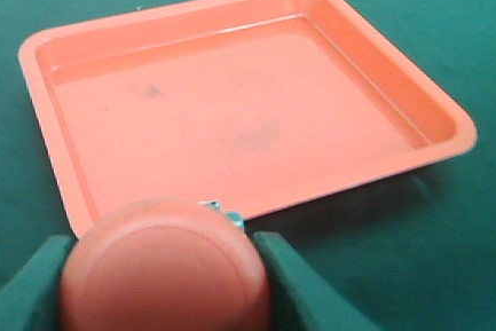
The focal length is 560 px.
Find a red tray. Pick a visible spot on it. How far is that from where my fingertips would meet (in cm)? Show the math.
Where the fingertips would meet: at (168, 272), depth ≈ 12.0 cm
Red tray: at (261, 100), depth ≈ 52.0 cm
Ahead = object depth − fingertip depth = 52.0 − 12.0 = 40.0 cm
Right of the fingertips ≈ 8.6 cm
Down from the fingertips ≈ -5.8 cm
Total distance = √(ahead² + right² + down²) = √(40.0² + 8.6² + (-5.8)²) = 41.3 cm
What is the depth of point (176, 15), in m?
0.569
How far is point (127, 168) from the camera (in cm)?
45.9
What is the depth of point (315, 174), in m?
0.458
